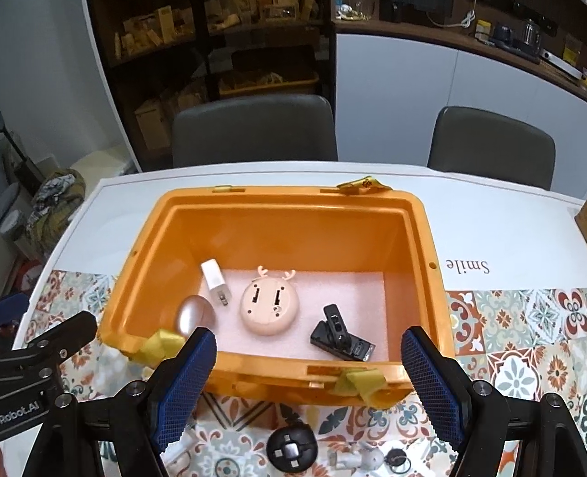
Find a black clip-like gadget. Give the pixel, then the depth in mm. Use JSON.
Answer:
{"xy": [339, 339], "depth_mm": 276}

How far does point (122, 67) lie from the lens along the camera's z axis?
2.692 ft

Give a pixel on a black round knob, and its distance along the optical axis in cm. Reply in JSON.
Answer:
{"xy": [291, 443], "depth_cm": 22.9}

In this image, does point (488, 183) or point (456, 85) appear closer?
point (488, 183)

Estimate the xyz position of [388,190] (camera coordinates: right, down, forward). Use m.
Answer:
(0.100, -0.052, 0.283)

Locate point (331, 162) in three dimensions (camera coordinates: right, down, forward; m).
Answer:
(0.077, -0.160, 0.569)

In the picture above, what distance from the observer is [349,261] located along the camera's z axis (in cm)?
35.5

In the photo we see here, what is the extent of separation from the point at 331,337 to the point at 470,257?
0.274m

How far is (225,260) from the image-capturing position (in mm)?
378

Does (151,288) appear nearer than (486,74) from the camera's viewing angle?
Yes

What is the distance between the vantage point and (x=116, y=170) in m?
1.139

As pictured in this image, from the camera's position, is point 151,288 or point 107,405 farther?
point 151,288

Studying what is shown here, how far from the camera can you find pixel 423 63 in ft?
2.240

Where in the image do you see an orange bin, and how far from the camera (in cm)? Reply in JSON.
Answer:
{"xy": [422, 234], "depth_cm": 24.2}

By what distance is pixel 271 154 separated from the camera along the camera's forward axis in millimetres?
611

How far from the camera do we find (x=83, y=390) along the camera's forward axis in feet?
0.932

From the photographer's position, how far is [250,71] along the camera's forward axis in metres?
1.044

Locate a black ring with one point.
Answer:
(397, 458)

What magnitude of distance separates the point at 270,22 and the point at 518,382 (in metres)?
1.112

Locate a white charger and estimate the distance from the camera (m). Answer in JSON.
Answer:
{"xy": [213, 281], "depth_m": 0.341}

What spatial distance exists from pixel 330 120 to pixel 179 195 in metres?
0.397

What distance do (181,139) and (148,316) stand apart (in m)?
0.471
